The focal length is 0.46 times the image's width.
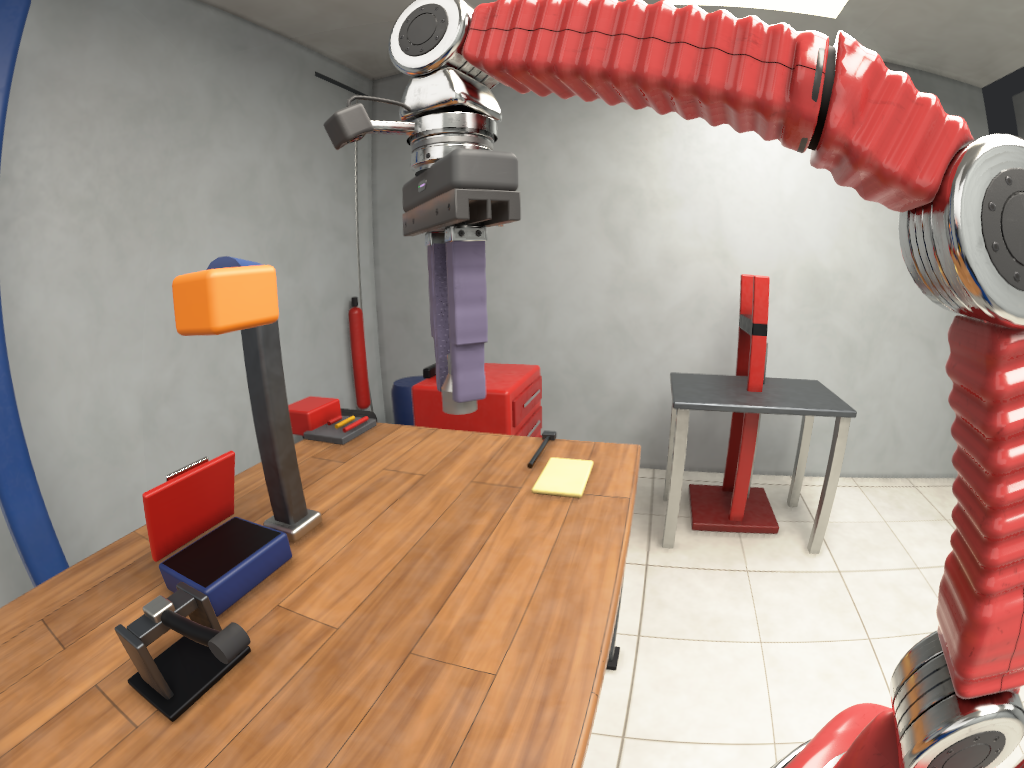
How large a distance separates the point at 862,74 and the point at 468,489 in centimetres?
107.6

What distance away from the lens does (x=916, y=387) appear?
2.416 metres

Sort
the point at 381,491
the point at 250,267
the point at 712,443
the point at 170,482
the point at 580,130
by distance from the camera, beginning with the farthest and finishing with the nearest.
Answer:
the point at 712,443
the point at 580,130
the point at 381,491
the point at 170,482
the point at 250,267

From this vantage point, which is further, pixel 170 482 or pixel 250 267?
pixel 170 482

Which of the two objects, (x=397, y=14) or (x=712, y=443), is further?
(x=712, y=443)

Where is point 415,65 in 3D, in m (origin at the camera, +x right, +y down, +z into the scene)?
(-0.070, -0.231, 0.283)

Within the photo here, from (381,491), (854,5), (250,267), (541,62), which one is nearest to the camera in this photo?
(541,62)

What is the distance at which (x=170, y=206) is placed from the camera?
1683mm

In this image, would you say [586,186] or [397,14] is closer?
[397,14]

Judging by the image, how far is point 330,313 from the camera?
9.733 ft

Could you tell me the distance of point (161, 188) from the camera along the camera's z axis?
1612 mm

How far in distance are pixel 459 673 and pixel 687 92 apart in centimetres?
67.3

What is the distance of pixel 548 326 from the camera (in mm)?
3131

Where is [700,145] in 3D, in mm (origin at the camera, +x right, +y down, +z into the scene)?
(1186, -1500, 2540)

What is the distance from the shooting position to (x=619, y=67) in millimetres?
229

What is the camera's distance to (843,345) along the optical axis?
100.30 inches

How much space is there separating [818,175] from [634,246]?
4.405 ft

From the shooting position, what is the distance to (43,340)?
1.155 meters

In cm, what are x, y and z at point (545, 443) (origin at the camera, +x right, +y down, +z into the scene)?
(9.7, 17.2, 135.6)

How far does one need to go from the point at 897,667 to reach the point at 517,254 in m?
3.031

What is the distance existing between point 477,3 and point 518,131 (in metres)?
0.956

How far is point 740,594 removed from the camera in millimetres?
1779

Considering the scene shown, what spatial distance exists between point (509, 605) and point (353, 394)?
283.4 centimetres
